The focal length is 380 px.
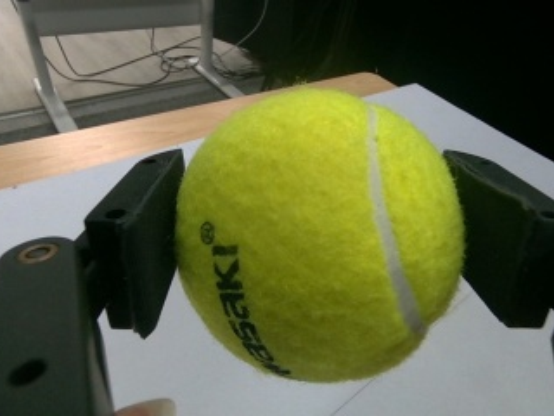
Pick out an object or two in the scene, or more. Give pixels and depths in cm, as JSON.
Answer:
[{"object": "ball", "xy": [319, 234], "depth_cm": 5.9}]

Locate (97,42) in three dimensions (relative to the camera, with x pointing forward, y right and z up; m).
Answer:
(2.286, -1.080, 0.998)

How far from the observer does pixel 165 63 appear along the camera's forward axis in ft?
7.268

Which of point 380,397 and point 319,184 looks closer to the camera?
point 319,184

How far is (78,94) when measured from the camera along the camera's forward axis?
1.812 m

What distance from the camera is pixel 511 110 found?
3.588 feet

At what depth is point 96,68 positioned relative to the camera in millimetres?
2037

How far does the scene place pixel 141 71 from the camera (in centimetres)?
208.6

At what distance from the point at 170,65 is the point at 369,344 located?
2394mm

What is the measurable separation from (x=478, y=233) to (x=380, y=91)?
0.623 metres

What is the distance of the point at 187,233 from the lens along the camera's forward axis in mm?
73

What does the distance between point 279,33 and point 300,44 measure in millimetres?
145

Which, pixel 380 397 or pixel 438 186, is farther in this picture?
pixel 380 397

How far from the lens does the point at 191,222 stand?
0.072m

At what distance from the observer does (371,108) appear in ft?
0.238

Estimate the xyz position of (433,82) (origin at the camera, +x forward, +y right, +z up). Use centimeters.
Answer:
(135.9, 57.6, 46.1)

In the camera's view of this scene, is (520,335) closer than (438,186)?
No

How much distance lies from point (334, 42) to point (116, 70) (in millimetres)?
1209
